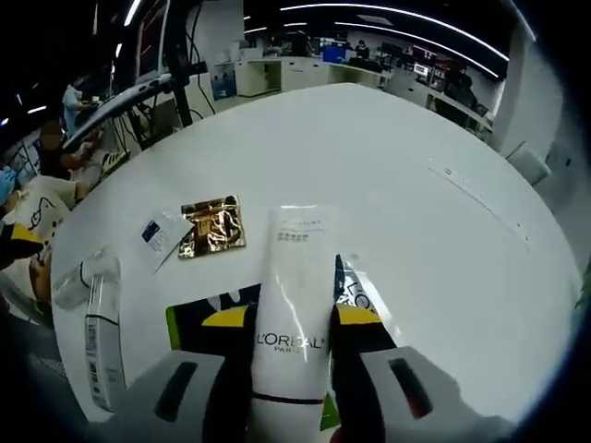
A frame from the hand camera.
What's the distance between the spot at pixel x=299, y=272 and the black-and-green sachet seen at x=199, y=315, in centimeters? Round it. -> 8
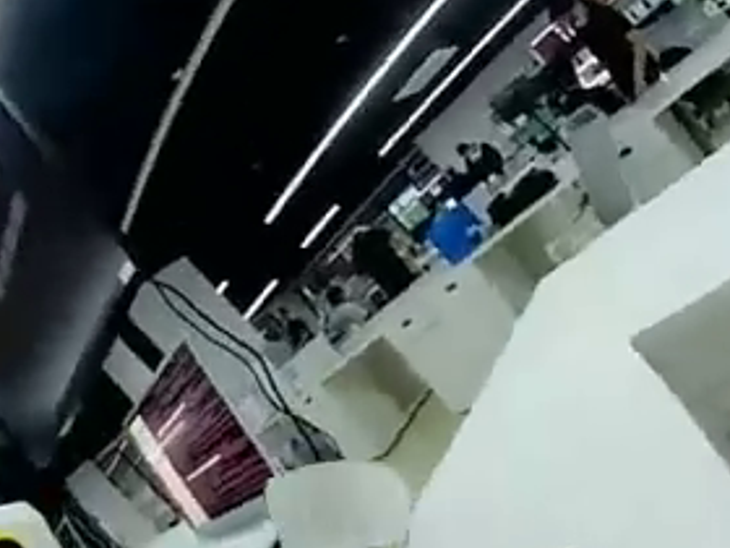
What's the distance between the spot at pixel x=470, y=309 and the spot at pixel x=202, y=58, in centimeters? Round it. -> 207
